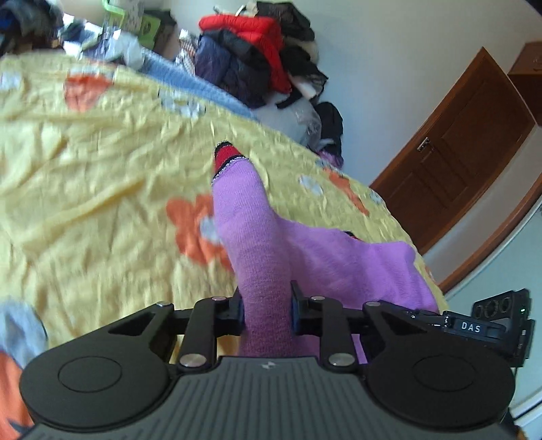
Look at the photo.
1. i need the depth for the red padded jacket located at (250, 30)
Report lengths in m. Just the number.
1.06
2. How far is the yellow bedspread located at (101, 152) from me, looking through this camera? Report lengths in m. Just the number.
0.21
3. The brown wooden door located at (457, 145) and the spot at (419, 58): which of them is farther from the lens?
brown wooden door located at (457, 145)
